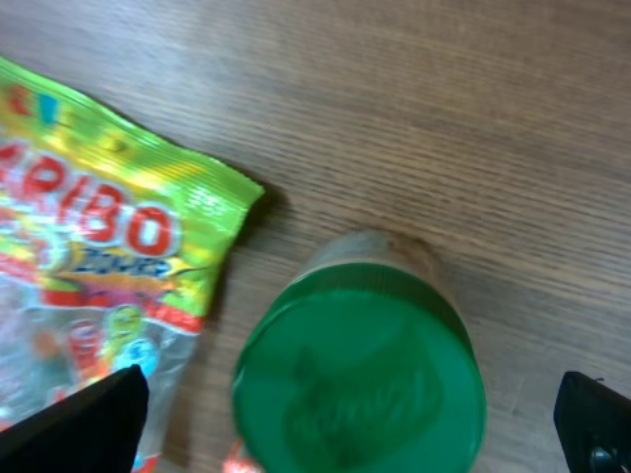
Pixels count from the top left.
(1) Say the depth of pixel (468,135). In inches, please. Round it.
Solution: In camera coordinates, pixel (468,135) has a depth of 7 inches.
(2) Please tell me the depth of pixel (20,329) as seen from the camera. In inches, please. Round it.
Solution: Pixel (20,329) has a depth from the camera of 8 inches.
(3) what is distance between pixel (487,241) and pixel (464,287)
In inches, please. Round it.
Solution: A straight line from pixel (487,241) to pixel (464,287) would be 1 inch long.
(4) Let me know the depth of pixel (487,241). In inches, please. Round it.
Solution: The photo places pixel (487,241) at a depth of 7 inches.
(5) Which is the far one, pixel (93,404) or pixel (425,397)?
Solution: Of pixel (93,404) and pixel (425,397), the one with the larger depth is pixel (425,397).
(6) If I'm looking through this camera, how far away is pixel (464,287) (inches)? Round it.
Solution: Along the camera's viewing axis, pixel (464,287) is 7 inches out.
